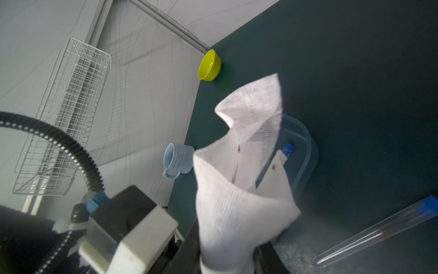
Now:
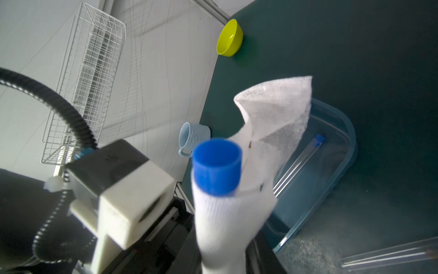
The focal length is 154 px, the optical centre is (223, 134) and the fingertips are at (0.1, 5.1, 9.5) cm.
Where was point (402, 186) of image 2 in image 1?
[355, 180]
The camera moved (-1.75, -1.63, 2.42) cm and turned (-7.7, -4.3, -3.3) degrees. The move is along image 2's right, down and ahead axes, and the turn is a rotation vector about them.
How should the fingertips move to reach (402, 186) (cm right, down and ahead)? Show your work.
Same point in image 1: (355, 180)
Lens distortion: small
Without the rotation = (355, 180) rotated by (7.7, 4.3, 3.3) degrees = (369, 169)
Disparity in x = 369 - 402 = -33 px
Pixels from centre = 369 - 223 = 146 px
Depth = (focal length * move right - pixels from centre * move ahead) / disparity = (154 * (-1.75) - 146 * 2.42) / (-33) = (-269.5 - 353.32) / (-33) = -622.82 / (-33) = 18.9 cm
Right of the camera ~ 22.1 cm
Down from the camera ~ 6.1 cm
From the fingertips = (right, down, depth) - fingertips = (22.1, 6.1, 18.9) - (0.1, 5.1, 9.5) = (22.0, 1.0, 9.4) cm
Between the fingers? no
